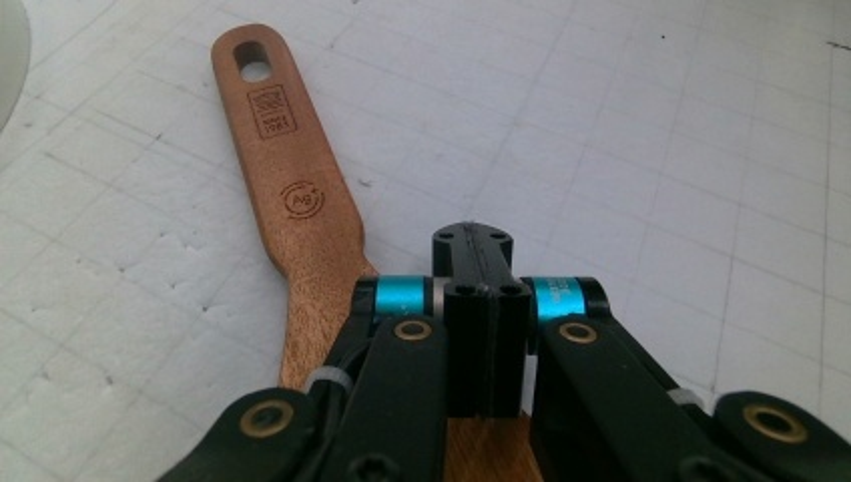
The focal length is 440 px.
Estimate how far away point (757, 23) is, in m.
0.172
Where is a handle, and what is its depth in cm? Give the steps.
Pixel: (306, 209)
Endpoints: (254, 210), (348, 190)
Apparent size = √((348 − 254)² + (210 − 190)²) = 96 px
Real size ≈ 2.5 cm
Depth = focal length × real size / apparent size = 440 × 2.5 / 96 = 11.5 cm
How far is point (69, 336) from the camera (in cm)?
10.3
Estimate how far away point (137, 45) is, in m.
0.151
